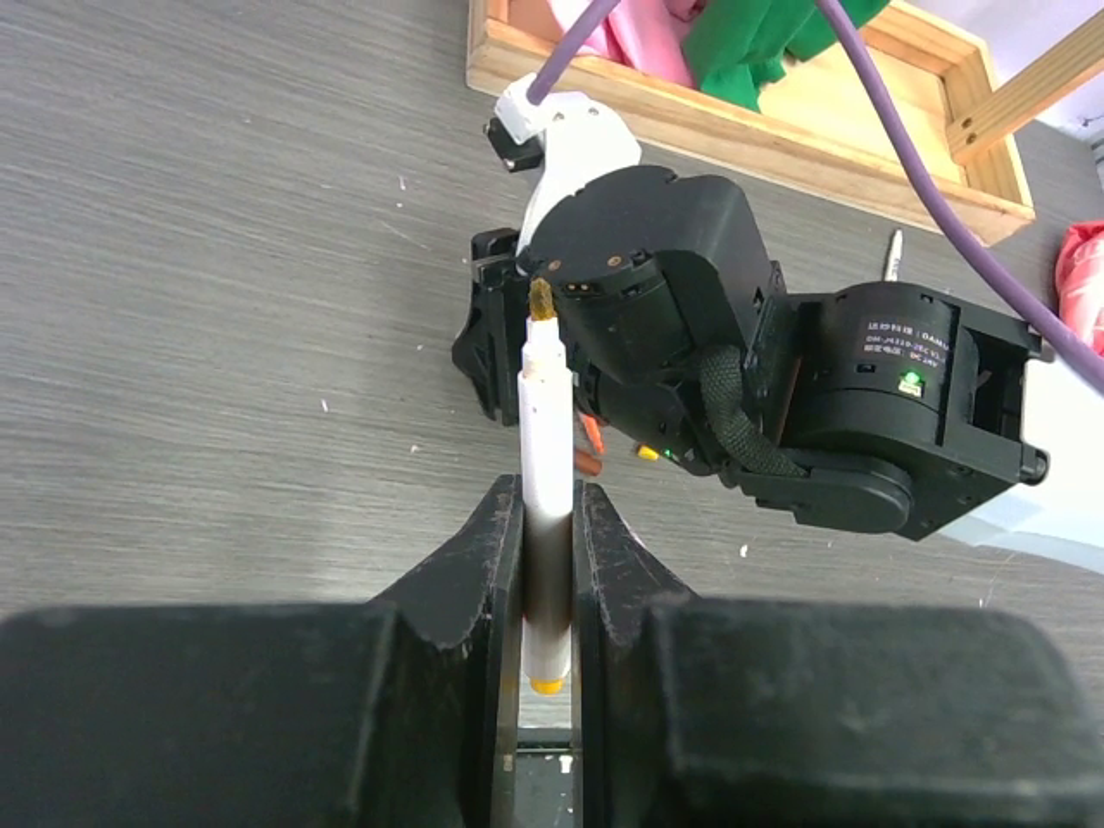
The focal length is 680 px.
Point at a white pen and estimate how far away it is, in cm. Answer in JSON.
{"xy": [545, 406], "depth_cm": 11.3}
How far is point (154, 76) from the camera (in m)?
0.41
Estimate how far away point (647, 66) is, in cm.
51.8
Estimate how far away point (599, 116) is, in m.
0.30
